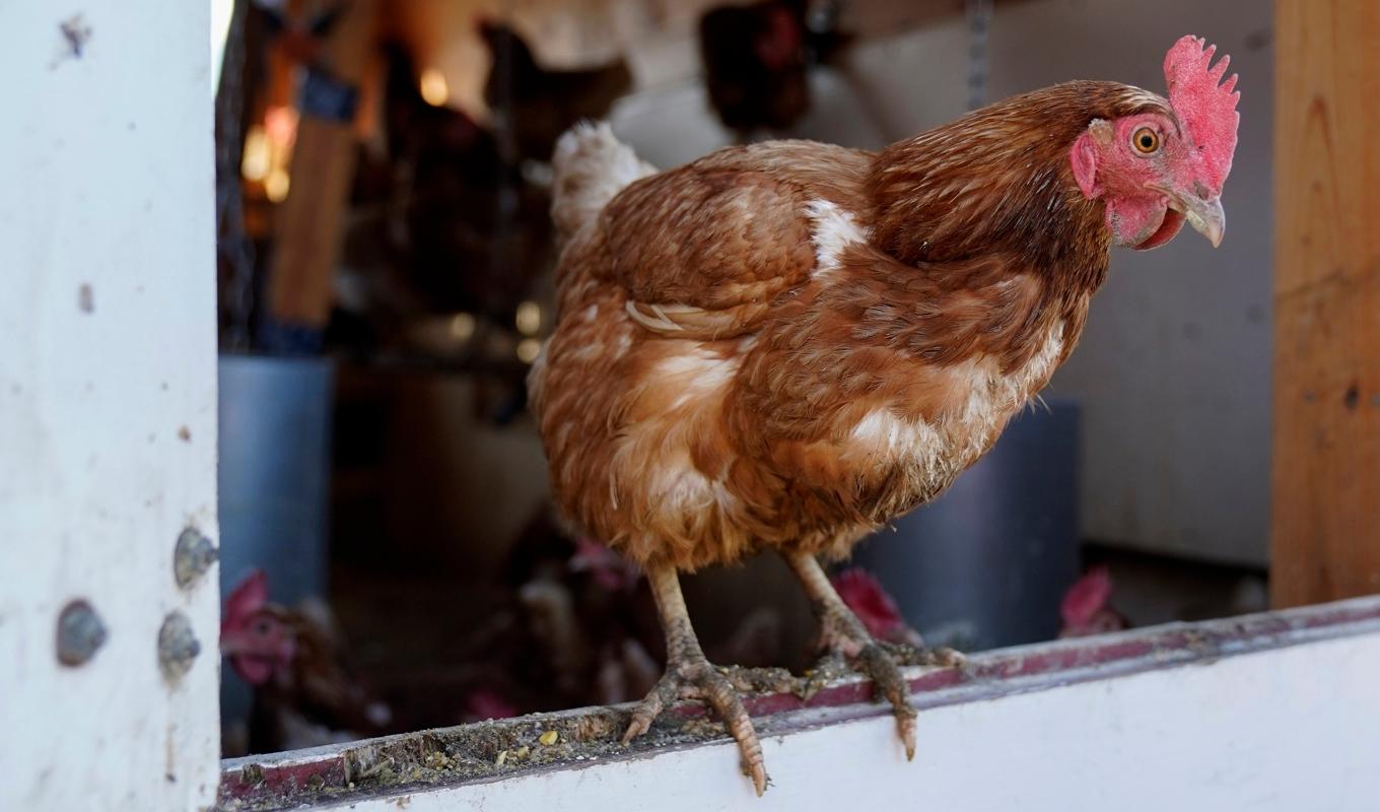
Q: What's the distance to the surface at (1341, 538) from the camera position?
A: 0.906m
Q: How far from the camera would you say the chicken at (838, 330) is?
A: 0.657m
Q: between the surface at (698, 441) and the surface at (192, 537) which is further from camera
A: the surface at (698, 441)
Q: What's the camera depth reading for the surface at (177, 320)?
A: 0.496m
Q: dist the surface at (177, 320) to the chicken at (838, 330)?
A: 0.291m
